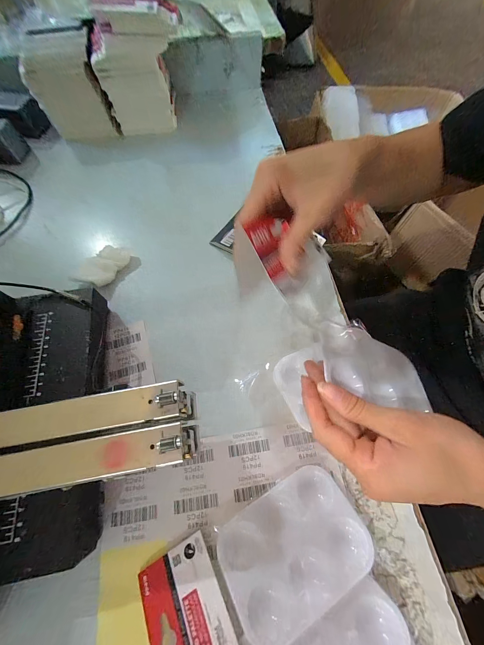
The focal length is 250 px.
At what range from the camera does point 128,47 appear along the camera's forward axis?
39.1cm

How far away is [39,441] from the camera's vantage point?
0.173 metres

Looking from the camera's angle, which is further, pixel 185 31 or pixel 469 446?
pixel 185 31

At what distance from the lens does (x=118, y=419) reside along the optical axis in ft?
0.571

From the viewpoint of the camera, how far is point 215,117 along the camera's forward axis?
1.878 feet

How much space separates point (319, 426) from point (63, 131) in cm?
65.3

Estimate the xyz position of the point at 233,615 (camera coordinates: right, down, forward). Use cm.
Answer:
(-0.7, 23.3, 19.8)

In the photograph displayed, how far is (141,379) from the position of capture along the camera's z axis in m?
0.296

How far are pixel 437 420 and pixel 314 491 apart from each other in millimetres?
142

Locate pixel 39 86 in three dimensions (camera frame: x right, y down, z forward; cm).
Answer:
(-33.7, -39.3, 41.4)

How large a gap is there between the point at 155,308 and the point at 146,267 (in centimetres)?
7.7

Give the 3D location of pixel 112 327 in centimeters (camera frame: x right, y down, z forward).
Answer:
(-16.9, 0.7, 32.4)

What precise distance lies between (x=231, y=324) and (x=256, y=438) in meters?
0.137

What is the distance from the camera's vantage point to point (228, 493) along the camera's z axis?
250 mm

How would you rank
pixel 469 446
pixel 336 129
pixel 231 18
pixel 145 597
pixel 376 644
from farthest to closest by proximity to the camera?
1. pixel 336 129
2. pixel 231 18
3. pixel 145 597
4. pixel 376 644
5. pixel 469 446

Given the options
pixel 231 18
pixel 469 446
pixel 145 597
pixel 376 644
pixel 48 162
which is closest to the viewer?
pixel 469 446

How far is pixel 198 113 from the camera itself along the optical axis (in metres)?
0.563

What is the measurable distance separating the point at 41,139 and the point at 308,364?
26.32 inches

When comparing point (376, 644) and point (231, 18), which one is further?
point (231, 18)

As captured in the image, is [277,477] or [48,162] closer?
[277,477]

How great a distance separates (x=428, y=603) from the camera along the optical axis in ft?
0.715

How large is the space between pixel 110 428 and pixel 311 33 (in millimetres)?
2582

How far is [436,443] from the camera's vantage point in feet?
0.491
